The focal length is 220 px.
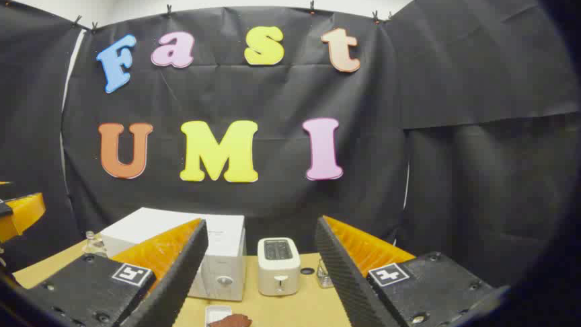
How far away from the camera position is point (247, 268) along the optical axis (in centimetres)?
73.9

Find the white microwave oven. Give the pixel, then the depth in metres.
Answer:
(219, 257), 0.465 metres

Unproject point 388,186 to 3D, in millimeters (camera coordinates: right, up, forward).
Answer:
(498, -140, 1007)

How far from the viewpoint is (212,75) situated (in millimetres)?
875

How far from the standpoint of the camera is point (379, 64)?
989 mm

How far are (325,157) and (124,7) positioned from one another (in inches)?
64.28

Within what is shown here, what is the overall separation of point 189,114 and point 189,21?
2.032 ft

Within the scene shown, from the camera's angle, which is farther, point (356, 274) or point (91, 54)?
point (91, 54)

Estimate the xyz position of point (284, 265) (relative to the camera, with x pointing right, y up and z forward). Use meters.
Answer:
(-0.006, -0.340, 0.565)

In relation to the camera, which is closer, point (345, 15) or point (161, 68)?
point (161, 68)

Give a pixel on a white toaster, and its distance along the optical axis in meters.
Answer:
(278, 275), 0.544 meters

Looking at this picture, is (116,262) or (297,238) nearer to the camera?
(116,262)

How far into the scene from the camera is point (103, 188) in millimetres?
779

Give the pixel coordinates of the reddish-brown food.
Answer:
(230, 322)

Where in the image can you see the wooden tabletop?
[287,321]

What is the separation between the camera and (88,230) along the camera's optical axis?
0.753m

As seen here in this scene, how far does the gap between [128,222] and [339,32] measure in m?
1.393

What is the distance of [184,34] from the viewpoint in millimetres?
810

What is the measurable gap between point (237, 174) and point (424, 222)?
2.990 ft

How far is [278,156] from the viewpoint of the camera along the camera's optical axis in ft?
3.113

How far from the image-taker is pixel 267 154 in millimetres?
945
